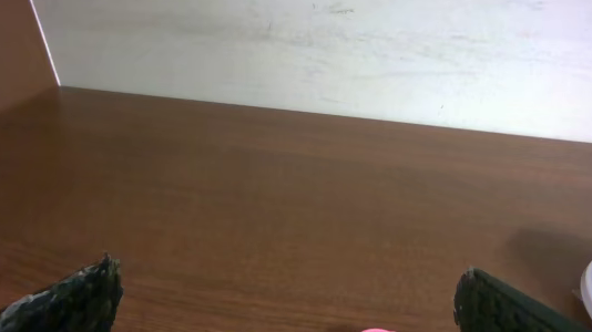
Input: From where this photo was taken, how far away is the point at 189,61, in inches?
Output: 24.1 inches.
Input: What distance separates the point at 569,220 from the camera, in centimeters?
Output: 40.6 centimeters.
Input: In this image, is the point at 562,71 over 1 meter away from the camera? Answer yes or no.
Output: No.
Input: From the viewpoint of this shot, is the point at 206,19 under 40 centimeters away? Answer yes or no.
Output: No.
